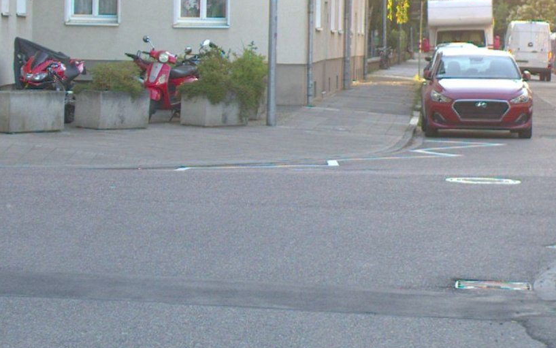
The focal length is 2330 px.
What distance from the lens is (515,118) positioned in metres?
38.2

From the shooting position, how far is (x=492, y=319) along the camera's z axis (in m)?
14.1

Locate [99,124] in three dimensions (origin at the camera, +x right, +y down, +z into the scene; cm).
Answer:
(-271, -73, 3540)

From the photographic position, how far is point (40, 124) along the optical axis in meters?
33.5

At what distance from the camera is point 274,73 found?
4058cm

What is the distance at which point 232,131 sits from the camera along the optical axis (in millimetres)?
35913

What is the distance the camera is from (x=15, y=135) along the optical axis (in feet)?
110

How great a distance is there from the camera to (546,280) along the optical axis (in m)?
16.2

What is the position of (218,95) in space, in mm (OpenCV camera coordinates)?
(-954, -1250, 37148)

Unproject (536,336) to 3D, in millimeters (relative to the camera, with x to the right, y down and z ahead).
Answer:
(1484, 923, 13497)

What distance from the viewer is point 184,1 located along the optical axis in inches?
1919

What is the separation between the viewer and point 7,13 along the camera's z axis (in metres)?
36.4

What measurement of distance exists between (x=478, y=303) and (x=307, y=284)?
1219mm
